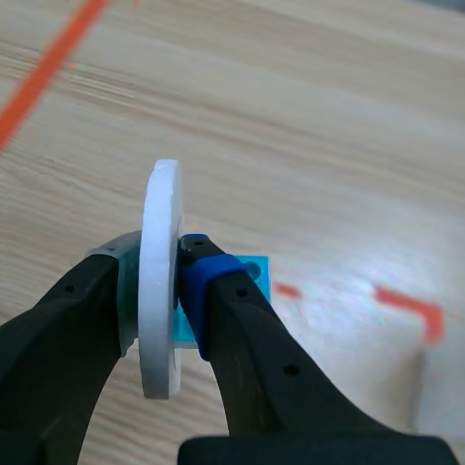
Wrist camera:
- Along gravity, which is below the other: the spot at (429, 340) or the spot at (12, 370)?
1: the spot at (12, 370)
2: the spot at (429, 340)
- 2
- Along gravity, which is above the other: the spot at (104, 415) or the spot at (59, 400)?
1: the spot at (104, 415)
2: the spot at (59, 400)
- 2
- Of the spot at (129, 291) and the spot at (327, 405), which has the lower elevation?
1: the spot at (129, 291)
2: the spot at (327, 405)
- 1
